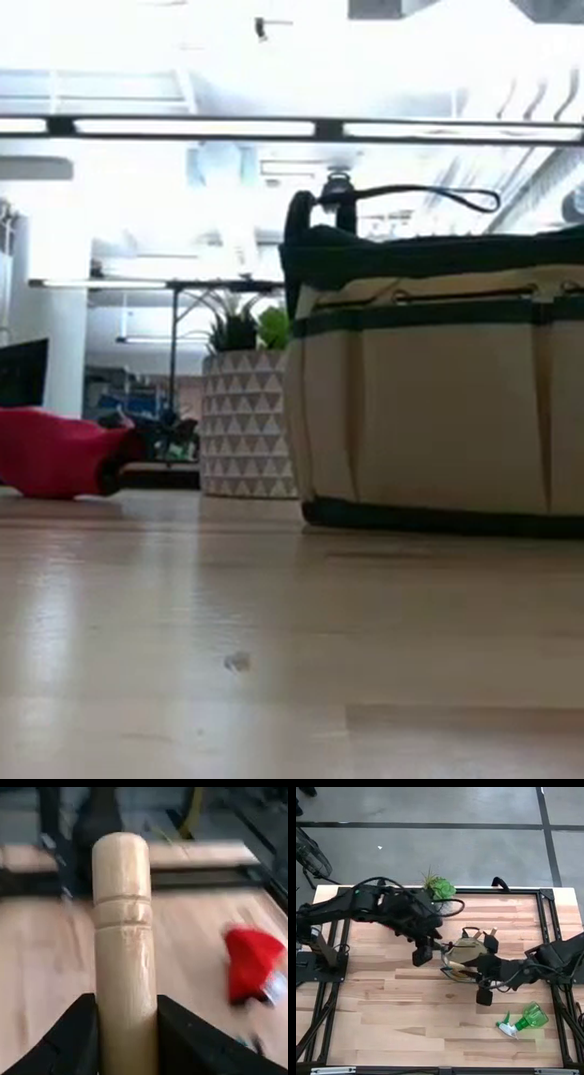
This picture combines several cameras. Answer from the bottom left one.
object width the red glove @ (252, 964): 7.3 centimeters
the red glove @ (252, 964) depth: 48.6 centimeters
